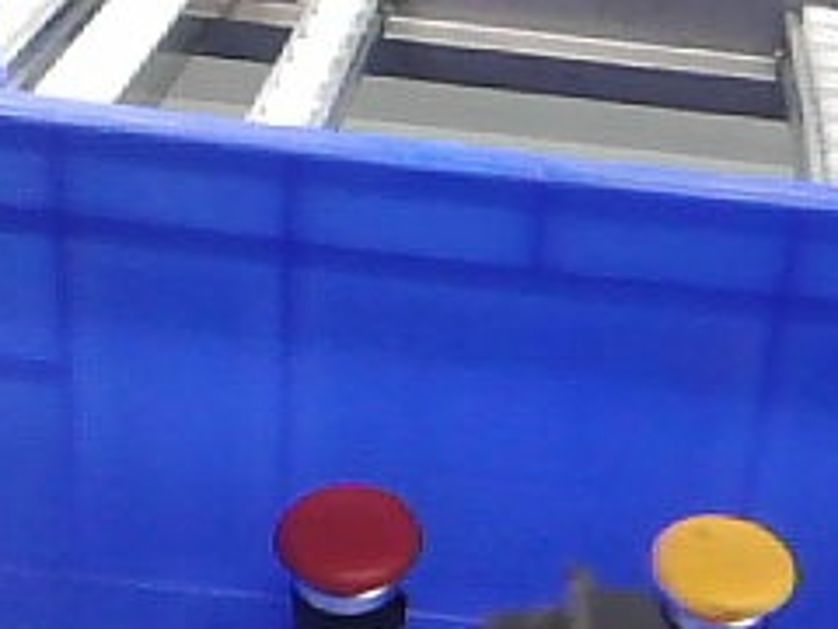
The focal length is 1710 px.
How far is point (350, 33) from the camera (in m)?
0.94
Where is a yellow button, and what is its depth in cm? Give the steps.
Location: (724, 564)
Endpoints: (654, 567), (794, 567)
Apparent span = 794 - 654 = 140 px
Actual span ≈ 3.6 cm
Distance = focal length · actual span / apparent span = 1710 · 3.6 / 140 = 44.0 cm
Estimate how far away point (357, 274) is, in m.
0.46
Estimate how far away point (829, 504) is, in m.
0.49
